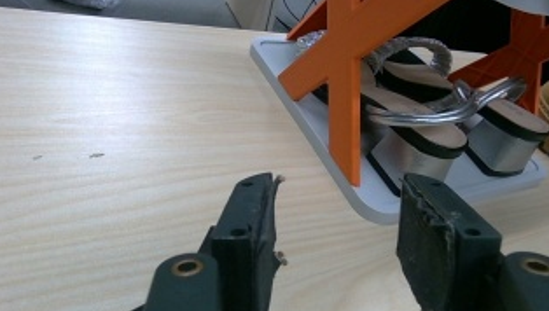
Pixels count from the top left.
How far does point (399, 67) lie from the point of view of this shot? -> 43.6 cm
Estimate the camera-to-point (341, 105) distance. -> 28.0 cm
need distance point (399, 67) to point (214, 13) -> 173.0 cm
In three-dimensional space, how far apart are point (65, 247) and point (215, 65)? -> 23.0 cm
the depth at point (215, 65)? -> 38.4 cm
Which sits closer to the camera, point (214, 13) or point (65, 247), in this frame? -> Point (65, 247)
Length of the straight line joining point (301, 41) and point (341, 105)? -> 11.9 cm
